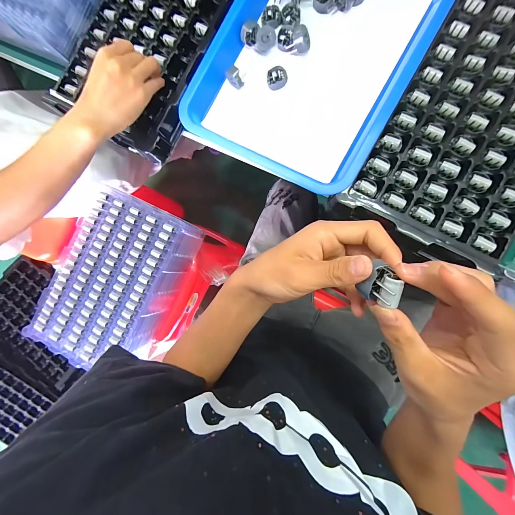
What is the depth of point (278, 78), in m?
0.35
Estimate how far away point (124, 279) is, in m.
0.52
